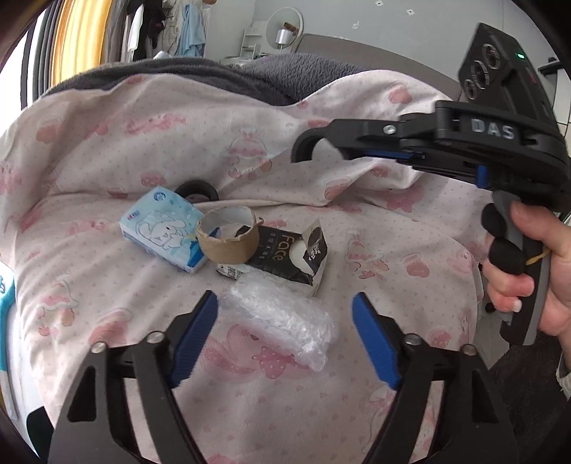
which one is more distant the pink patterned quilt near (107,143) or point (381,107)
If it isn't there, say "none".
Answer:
The farther one is point (381,107).
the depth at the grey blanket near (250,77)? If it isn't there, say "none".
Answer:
It's about 30.4 cm away.
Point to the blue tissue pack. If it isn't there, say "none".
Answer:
(161,228)
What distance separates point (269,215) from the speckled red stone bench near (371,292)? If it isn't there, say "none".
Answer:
none
